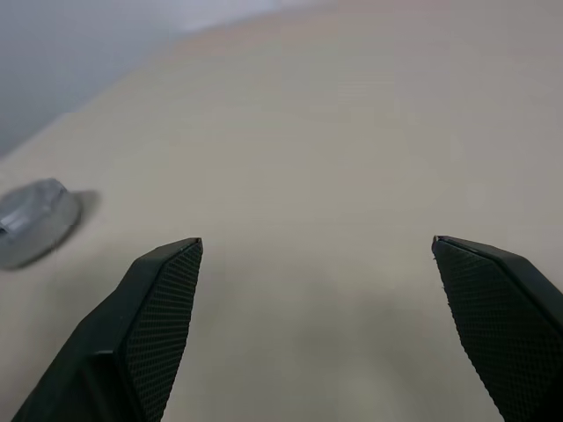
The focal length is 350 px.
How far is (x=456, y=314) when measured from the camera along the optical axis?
89mm

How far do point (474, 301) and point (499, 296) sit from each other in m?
0.010

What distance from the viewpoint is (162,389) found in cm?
7.1

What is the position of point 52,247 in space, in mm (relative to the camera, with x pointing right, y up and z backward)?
(-203, -34, -311)

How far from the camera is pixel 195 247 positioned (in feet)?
0.320

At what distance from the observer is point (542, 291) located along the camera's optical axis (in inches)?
2.56

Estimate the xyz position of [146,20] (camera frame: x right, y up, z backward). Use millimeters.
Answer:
(-334, 483, -879)

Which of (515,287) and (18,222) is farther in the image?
(18,222)

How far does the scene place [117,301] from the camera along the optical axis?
0.065 metres

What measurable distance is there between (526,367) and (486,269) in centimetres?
2.0

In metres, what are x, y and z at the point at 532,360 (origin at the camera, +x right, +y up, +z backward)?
(0.046, -0.027, -0.063)

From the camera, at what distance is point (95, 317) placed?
0.062 m

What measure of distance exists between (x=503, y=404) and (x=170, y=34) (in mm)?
1006

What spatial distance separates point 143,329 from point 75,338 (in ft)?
0.036

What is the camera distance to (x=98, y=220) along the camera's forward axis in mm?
319

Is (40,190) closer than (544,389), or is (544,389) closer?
(544,389)

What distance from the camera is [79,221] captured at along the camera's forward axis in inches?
12.89

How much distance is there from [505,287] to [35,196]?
360mm

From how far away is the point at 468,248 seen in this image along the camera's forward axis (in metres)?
0.085
